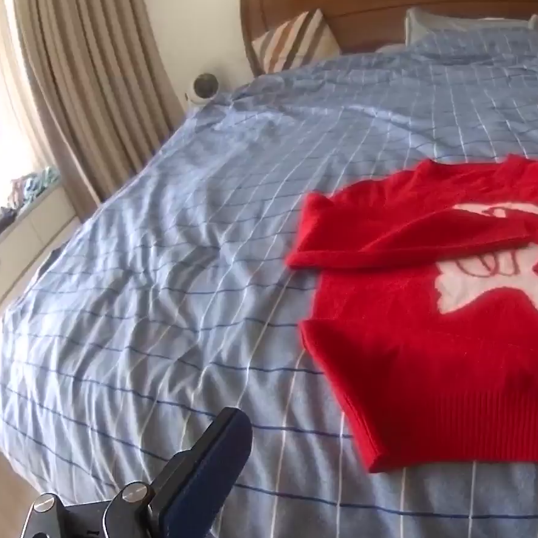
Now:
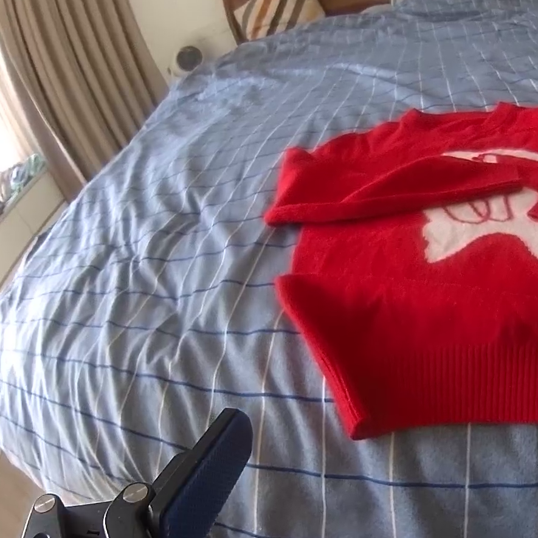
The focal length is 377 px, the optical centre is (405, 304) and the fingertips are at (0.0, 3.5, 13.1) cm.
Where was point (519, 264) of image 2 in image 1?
[524, 317]
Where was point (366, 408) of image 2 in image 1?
[384, 445]
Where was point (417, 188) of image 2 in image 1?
[431, 241]
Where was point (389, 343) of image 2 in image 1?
[404, 388]
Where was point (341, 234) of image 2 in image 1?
[359, 282]
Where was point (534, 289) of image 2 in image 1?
[536, 342]
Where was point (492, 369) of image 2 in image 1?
[497, 413]
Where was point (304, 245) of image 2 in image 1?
[324, 291]
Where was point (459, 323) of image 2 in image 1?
[468, 371]
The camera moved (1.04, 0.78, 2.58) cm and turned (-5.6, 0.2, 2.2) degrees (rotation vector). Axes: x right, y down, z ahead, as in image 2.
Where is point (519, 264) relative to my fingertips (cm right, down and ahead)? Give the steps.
In image 1: (524, 317)
Lens distortion: too large to triangulate
Depth ≈ 26.7 cm
Right of the camera ≈ 8.4 cm
Down from the camera ≈ -3.0 cm
From the fingertips = (right, down, depth) - fingertips = (8.4, -3.0, 26.7) - (0.0, 3.5, 13.1) = (8.4, -6.5, 13.6) cm
If I closed now, would that point be between the fingertips? no
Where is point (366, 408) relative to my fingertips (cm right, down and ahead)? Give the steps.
In image 1: (384, 445)
Lens distortion: small
With the camera's turn undone = (384, 445) rotated by (5.6, -0.2, -2.2) degrees = (388, 405)
Shift in x = 388 - 366 = 22 px
Pixels from centre = 388 - 405 = -17 px
Depth = (focal length * move right - pixels from centre * move ahead) / shift = (377 * 1.04 - (-17) * 2.58) / 22 = (392.08 - (-43.86)) / 22 = 435.94 / 22 = 19.8 cm
Right of the camera = (x - centre x) * depth / focal length = (366 - 405) * 19.8 / 377 = -2.0 cm
Down from the camera = (y - centre y) * depth / focal length = (408 - 304) * 19.8 / 377 = 5.5 cm
From the fingertips = (right, down, depth) - fingertips = (-2.0, 5.5, 19.8) - (0.0, 3.5, 13.1) = (-2.0, 2.0, 6.7) cm
If I closed now, would that point be between the fingertips? no
